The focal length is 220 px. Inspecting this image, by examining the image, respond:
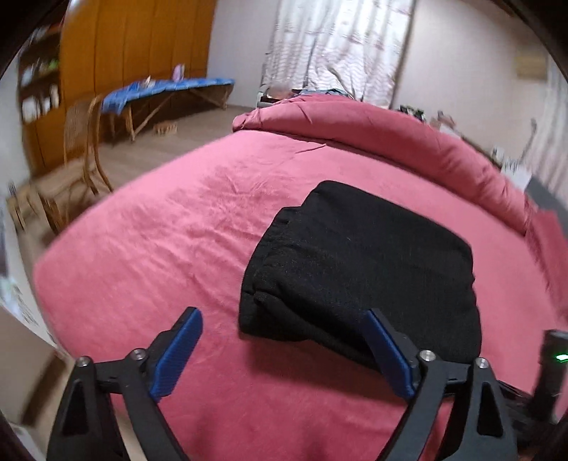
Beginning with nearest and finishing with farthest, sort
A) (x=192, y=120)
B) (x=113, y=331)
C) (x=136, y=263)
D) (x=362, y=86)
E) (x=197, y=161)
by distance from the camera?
(x=113, y=331), (x=136, y=263), (x=197, y=161), (x=362, y=86), (x=192, y=120)

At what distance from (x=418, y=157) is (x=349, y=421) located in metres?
0.83

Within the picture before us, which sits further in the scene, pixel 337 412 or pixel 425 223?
pixel 425 223

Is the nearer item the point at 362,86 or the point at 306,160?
the point at 306,160

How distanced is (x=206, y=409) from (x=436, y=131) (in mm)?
1022

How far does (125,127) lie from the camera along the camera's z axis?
1.88m

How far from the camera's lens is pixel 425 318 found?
202 mm

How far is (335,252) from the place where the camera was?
23.8 centimetres

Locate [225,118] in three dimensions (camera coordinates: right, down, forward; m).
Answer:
(-0.760, -1.724, 2.519)

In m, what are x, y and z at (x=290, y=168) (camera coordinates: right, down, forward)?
(0.022, -0.195, 0.523)

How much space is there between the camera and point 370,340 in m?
0.10

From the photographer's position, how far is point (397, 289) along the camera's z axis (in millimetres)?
220

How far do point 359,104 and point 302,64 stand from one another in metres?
2.11

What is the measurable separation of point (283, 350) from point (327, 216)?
17.6 cm

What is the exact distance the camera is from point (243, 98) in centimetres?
274.9

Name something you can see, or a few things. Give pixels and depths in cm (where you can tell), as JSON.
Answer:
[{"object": "black knitted garment", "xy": [359, 270], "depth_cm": 22.8}, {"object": "wicker chair", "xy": [78, 156]}, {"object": "rolled pink duvet", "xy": [391, 138], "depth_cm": 64.1}, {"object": "blue-topped ironing board", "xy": [167, 89], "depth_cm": 177.9}, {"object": "pink bed", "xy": [170, 248], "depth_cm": 29.9}]

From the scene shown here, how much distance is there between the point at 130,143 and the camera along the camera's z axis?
5.889 feet

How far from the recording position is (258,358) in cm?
21.4
